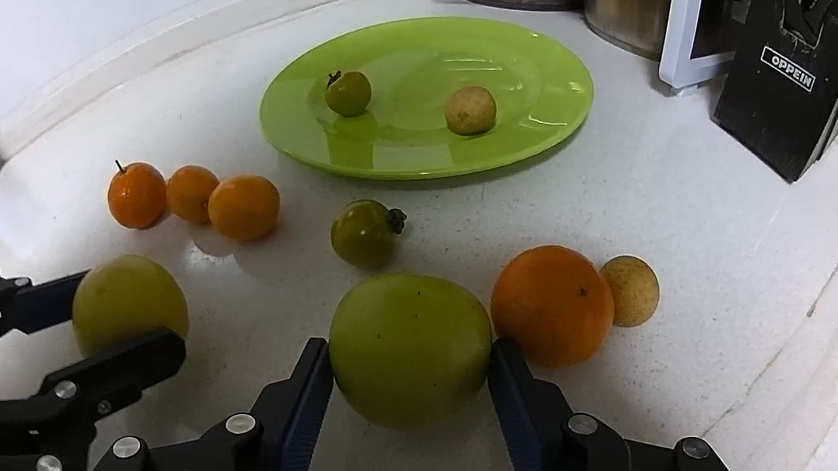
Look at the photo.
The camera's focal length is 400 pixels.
Would it be incorrect to say the greener apple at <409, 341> sits farther from the lens than the small pale-orange fruit at <246, 203>? Answer: yes
To make space for a caption beside the greener apple, away from the small pale-orange fruit at <246, 203>, should the image be padded on the left or right edge? Answer: right
Sweeping the greener apple closer to the small pale-orange fruit at <246, 203>: fingers go on which side of the greener apple, left or right, in the camera view? Answer: right
Which way should the camera turn, left or right, for the small tan fruit at <631, 279> to leave the frame before whatever is at the centre of the current view does? Answer: left
Trimming the image upward from its lower edge, which of the small pale-orange fruit at <246, 203> or the small tan fruit at <631, 279> is the first to be trimmed off? Answer: the small tan fruit
